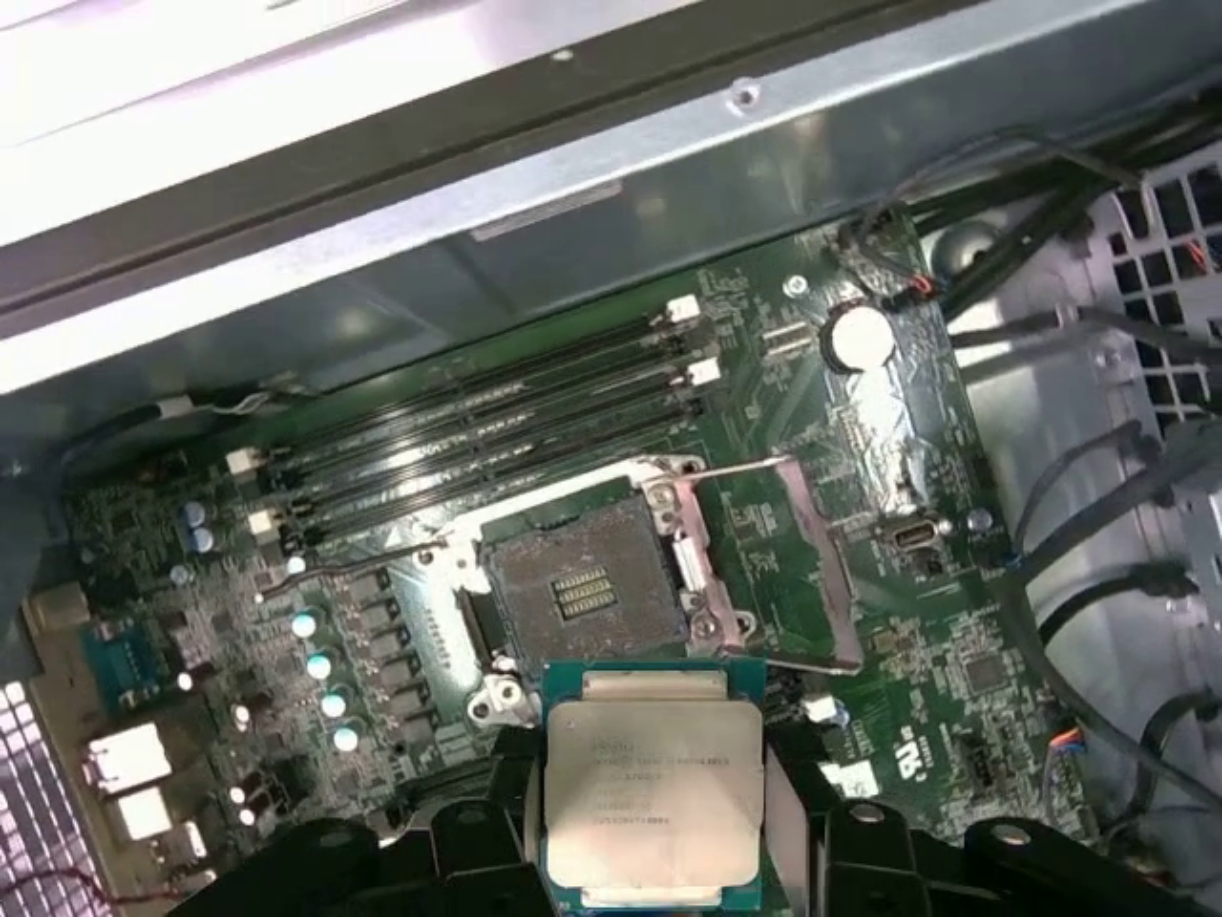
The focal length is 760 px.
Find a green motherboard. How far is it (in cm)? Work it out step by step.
Position in the image: (669, 469)
Opposite edges: (210, 728), (997, 503)
Size in pixels = sqrt((997 - 210)^2 + (728 - 503)^2) = 819 px
Actual size: about 28.5 cm
Depth = focal length * actual size / size in pixels = 760 * 28.5 / 819 = 26.4 cm
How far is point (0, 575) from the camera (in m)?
0.201
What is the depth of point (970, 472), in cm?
25.5
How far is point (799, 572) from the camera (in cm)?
25.9
